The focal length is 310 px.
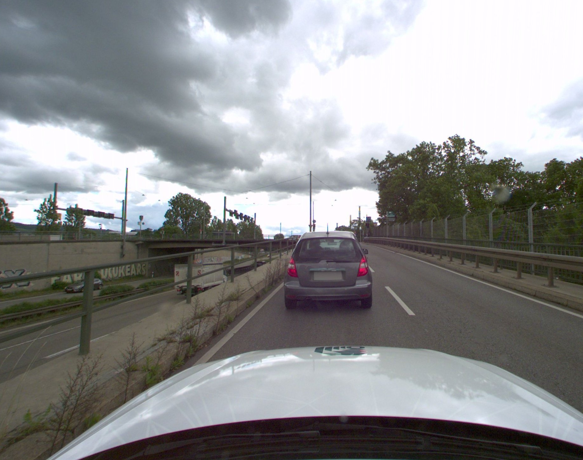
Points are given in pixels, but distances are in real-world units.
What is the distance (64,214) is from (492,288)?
68.4 metres

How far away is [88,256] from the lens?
47.7 m

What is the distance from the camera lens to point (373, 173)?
43.8 m

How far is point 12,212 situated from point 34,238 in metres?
5.87

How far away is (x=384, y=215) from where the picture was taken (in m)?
40.3

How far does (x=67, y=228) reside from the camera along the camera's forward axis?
196 feet

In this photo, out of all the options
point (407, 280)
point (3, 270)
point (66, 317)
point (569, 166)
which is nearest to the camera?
point (407, 280)

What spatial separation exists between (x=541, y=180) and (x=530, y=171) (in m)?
13.0

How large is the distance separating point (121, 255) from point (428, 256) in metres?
51.4

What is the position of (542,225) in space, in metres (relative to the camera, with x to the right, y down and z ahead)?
(7.58, -0.12, 8.20)

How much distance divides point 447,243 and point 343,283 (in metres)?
12.3

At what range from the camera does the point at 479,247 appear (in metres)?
10.2

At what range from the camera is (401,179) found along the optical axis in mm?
32779

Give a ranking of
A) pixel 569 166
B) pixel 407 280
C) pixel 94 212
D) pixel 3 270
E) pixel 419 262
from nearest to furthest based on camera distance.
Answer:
pixel 407 280 → pixel 419 262 → pixel 3 270 → pixel 569 166 → pixel 94 212

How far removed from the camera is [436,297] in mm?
6746

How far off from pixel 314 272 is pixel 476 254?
7.85 metres

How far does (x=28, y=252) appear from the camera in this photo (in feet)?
129

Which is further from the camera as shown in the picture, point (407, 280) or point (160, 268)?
point (160, 268)

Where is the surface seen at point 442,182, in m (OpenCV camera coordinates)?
(15.84, -4.84, 29.79)

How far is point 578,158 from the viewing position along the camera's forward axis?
50.4 m

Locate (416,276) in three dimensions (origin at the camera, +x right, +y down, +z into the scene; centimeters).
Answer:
(428, 157, 979)

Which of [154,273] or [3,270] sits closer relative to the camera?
[3,270]

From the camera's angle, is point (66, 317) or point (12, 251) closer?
point (66, 317)
